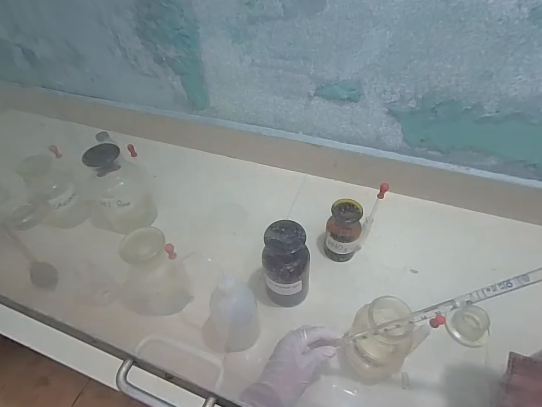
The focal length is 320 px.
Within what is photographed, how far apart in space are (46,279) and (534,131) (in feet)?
3.356

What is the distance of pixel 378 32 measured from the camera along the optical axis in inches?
22.62

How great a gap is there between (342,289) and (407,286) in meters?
0.130

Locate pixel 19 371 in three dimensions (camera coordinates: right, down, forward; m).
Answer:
(-1.145, 0.765, 1.470)

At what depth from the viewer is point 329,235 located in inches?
24.95

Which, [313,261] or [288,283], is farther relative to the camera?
[313,261]

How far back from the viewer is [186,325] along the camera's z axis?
1.983ft

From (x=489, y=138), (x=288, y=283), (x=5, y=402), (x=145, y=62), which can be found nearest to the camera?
(x=288, y=283)

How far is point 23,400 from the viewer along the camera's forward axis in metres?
1.403

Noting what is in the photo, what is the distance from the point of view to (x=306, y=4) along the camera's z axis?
58.8cm

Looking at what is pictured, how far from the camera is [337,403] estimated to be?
50.5cm

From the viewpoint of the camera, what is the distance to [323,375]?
0.523m

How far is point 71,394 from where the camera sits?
1.365 m

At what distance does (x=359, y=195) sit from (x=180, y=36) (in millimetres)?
558

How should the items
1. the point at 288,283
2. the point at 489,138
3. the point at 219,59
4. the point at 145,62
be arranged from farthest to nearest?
the point at 145,62 → the point at 219,59 → the point at 489,138 → the point at 288,283

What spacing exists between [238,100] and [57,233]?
1.753 ft

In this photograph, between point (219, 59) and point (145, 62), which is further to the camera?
point (145, 62)

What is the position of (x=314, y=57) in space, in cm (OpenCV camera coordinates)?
(8.9, -29.4, 65.2)

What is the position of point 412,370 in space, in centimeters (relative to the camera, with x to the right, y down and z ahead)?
(23.1, 27.2, 52.6)

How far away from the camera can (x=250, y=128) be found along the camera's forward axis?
85.1 cm

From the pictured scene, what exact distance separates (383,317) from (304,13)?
54.0 centimetres
